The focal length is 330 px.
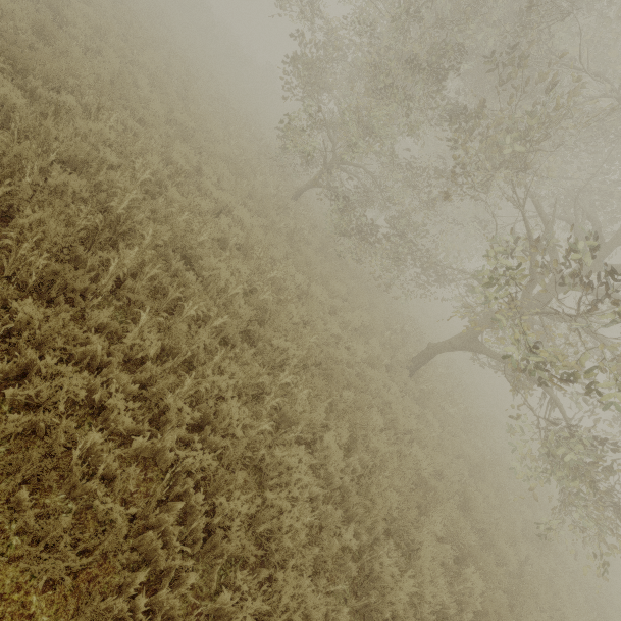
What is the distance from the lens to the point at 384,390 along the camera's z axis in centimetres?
927

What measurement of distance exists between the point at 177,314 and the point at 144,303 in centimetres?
68

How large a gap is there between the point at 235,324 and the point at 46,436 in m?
3.39

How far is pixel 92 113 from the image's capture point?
6730 mm

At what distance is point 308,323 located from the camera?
8.79m

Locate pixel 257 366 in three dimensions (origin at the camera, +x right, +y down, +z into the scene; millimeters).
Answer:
(-836, 882, 5195)

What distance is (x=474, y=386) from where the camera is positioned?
1581 centimetres

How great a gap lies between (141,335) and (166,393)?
926mm

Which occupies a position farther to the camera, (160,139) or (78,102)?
(160,139)

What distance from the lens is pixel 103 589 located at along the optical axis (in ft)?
9.61

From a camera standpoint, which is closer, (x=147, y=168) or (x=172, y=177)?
(x=147, y=168)

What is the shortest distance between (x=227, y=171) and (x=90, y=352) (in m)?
8.11

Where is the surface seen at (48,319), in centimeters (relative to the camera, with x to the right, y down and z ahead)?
(-301, 10, 382)

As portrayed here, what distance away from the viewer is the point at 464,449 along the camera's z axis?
32.7ft

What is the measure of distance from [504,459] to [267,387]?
11116 millimetres

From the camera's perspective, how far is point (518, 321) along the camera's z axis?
5849 mm

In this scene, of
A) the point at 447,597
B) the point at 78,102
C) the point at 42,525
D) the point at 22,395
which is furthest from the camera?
the point at 78,102

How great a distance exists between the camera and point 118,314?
15.7 ft

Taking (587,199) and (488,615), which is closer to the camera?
(488,615)

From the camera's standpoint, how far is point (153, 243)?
5513 millimetres

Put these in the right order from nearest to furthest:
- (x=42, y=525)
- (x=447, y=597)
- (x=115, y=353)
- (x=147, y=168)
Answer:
(x=42, y=525), (x=115, y=353), (x=447, y=597), (x=147, y=168)

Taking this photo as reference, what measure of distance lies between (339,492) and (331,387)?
207 cm

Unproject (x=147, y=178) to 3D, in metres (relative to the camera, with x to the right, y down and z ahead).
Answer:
(-3.37, -2.73, 6.77)
